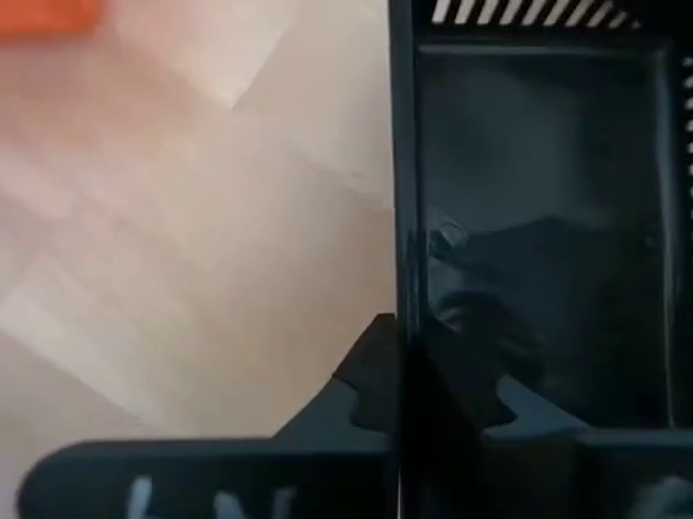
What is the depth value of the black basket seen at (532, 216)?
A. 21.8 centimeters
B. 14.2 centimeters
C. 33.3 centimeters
B
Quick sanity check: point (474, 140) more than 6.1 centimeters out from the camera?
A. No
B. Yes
B
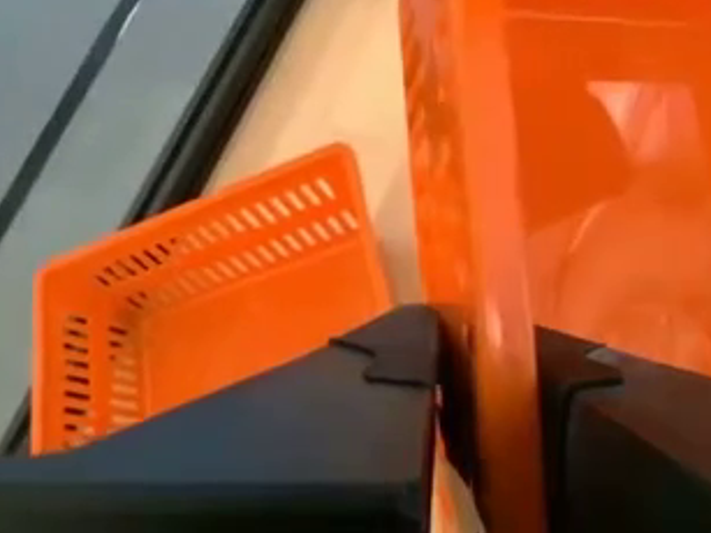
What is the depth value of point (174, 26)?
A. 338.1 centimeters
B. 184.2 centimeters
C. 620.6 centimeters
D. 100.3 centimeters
B
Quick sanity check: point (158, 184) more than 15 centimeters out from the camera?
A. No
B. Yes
B
